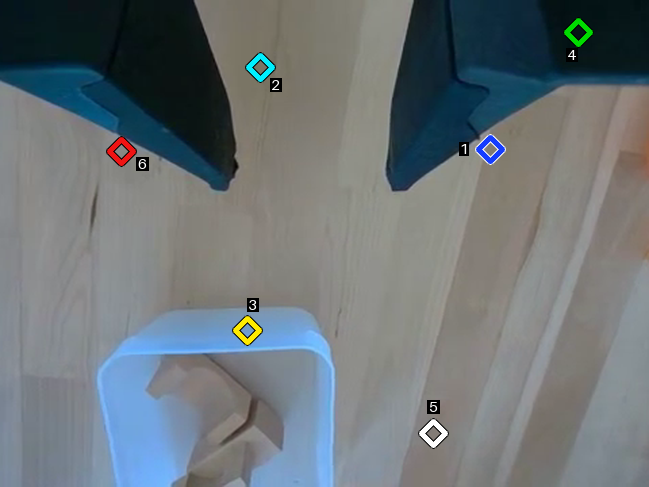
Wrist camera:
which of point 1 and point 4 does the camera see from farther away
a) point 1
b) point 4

a)

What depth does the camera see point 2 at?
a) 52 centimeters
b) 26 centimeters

b)

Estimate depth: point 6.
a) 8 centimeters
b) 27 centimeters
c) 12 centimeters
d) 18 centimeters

b)

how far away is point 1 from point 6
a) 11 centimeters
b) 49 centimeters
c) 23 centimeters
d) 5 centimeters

c)

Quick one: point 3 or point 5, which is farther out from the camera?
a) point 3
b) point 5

b)

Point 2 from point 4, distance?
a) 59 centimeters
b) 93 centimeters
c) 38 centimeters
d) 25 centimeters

d)

